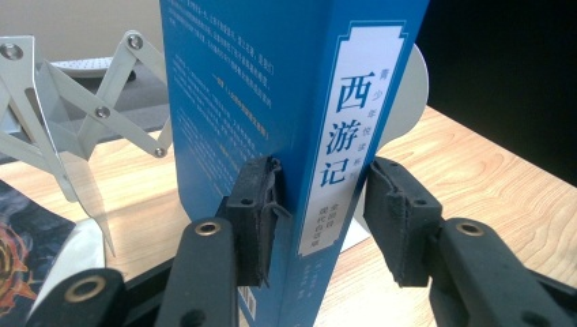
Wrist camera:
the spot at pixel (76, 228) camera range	25 cm
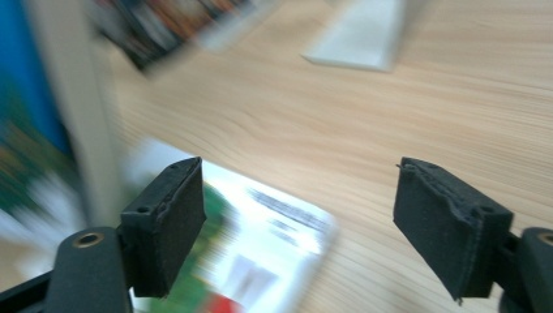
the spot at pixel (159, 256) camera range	7 cm
